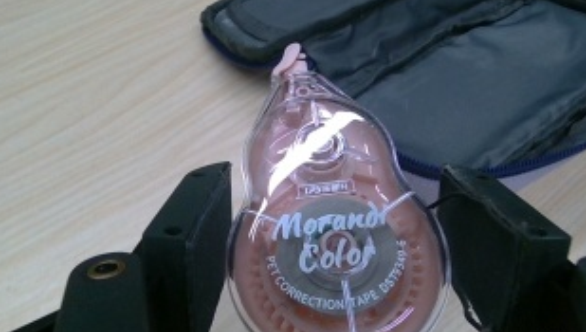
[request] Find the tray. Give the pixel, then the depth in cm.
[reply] not visible
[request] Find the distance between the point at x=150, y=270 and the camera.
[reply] 7.2 cm
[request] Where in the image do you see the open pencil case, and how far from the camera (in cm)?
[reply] x=505, y=69, 25.0 cm
